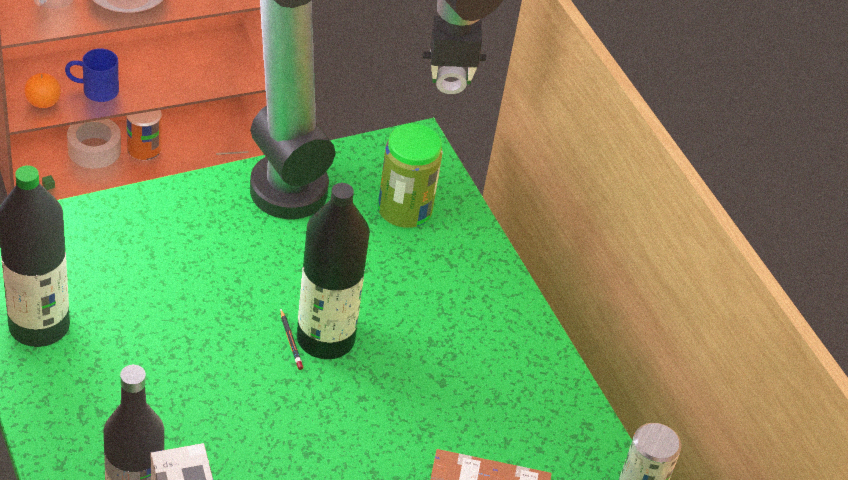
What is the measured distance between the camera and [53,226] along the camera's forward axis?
7.433ft

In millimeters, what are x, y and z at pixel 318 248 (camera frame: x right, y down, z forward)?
(-145, 12, 2302)

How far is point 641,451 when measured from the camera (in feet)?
7.442

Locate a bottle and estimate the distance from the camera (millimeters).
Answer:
(332,276), 2332 millimeters

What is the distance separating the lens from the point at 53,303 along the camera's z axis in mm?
2367

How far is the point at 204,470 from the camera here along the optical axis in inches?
80.84

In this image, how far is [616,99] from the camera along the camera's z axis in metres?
2.527

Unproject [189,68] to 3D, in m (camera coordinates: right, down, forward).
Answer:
(-0.492, -0.360, 3.516)

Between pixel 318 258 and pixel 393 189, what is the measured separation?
32.5 cm

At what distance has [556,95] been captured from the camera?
2.710 m

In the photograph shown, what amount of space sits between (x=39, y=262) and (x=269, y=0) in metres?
0.482

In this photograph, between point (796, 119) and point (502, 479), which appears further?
point (796, 119)

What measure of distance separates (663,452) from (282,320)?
1.990 ft

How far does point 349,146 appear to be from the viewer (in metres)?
2.777

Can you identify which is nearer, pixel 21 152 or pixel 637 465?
pixel 637 465

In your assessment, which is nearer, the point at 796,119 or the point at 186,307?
the point at 186,307

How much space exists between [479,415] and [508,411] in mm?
44

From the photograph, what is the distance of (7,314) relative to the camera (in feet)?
7.905
